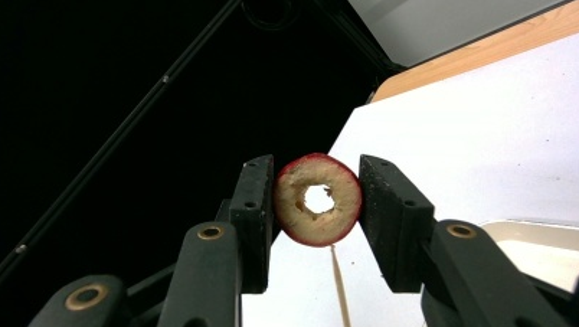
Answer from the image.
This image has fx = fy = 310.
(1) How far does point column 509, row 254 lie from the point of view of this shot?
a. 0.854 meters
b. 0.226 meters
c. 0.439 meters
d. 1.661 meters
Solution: b. 0.226 meters
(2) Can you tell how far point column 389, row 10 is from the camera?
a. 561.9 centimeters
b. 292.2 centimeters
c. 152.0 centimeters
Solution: c. 152.0 centimeters
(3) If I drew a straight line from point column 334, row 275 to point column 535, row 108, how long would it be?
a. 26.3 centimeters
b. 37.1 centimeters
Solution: a. 26.3 centimeters
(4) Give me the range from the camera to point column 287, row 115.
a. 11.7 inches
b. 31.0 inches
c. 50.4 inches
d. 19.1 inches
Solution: c. 50.4 inches
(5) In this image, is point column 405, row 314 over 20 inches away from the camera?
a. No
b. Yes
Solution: a. No
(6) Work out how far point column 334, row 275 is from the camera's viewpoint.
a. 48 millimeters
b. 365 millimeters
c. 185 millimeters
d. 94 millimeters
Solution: b. 365 millimeters
